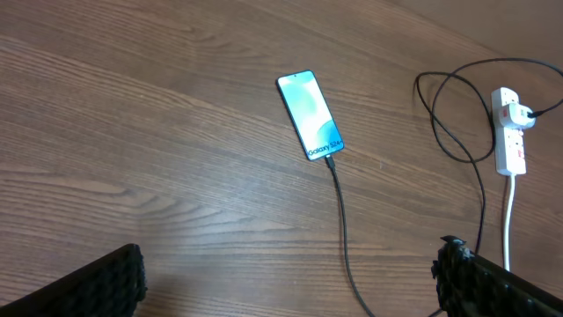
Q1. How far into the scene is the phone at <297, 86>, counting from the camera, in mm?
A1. It's 505mm away.

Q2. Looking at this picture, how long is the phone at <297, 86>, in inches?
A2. Around 6.0in long.

